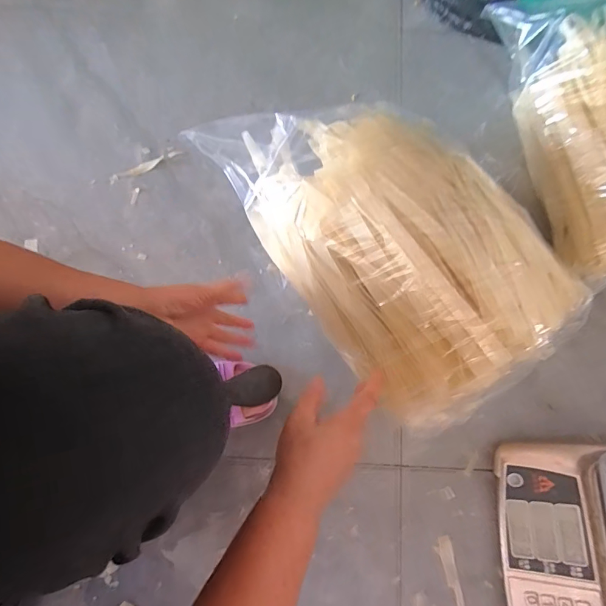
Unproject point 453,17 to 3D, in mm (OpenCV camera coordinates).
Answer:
(288, -543, 779)

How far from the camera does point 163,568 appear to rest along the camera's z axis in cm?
57.7

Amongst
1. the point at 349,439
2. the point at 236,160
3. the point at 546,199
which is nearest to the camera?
the point at 349,439

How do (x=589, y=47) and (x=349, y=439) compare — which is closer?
(x=349, y=439)

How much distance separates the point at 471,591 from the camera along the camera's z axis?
56.2cm

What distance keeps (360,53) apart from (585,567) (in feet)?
2.977

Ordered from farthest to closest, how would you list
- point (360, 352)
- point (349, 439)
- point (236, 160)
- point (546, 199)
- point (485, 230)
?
1. point (546, 199)
2. point (236, 160)
3. point (360, 352)
4. point (485, 230)
5. point (349, 439)

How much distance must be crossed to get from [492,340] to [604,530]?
1.150 feet

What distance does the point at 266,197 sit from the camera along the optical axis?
1.645 ft

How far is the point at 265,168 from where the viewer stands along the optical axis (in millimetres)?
510

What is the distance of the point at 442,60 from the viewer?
788mm

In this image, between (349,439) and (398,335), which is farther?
(398,335)

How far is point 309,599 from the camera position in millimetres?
567

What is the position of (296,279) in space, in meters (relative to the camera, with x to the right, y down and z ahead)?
(-0.007, -0.031, 0.526)

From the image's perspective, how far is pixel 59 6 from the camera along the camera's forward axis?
788 millimetres

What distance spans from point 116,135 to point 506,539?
91.2 cm

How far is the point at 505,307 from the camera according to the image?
0.386 meters

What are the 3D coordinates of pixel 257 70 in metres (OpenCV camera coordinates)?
(-0.095, -0.486, 0.861)

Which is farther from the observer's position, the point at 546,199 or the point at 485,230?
the point at 546,199

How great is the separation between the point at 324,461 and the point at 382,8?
0.837 m

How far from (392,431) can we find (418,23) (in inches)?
30.69

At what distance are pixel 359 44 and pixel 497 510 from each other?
84.9 cm

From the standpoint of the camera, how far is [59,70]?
80.2cm
